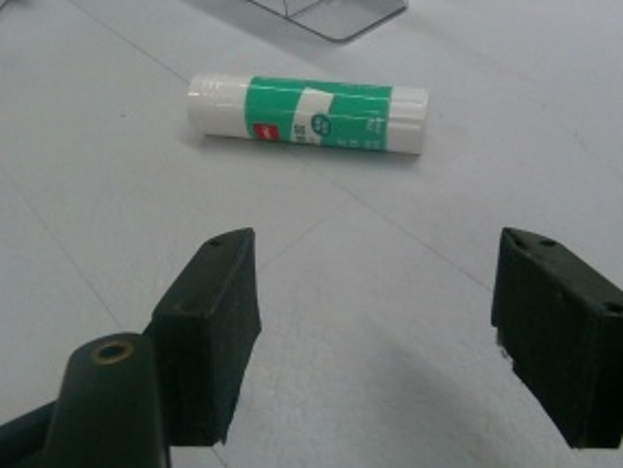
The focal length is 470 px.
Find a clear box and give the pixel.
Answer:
(327,1)

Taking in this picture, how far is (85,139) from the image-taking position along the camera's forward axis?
0.218m

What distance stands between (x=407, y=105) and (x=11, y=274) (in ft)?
0.516

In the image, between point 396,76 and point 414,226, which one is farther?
point 396,76

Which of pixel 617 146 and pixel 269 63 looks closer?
pixel 617 146

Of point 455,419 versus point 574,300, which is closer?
point 574,300

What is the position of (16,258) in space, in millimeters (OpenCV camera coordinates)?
(-109, 9, 177)

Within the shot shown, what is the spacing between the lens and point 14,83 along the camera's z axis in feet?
0.831

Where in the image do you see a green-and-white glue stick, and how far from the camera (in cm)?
(310, 113), 18.2 cm

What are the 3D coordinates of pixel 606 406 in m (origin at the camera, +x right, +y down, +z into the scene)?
(0.045, 0.026, 0.069)

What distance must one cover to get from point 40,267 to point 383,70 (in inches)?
6.78

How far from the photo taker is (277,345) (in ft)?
0.478

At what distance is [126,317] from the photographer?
15.8cm

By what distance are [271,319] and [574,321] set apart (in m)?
0.097

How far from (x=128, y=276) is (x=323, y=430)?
0.286ft

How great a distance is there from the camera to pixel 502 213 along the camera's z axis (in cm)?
16.9

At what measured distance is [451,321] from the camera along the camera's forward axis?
0.145m

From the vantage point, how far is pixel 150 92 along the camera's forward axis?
237mm

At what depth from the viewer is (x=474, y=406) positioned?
0.129 meters
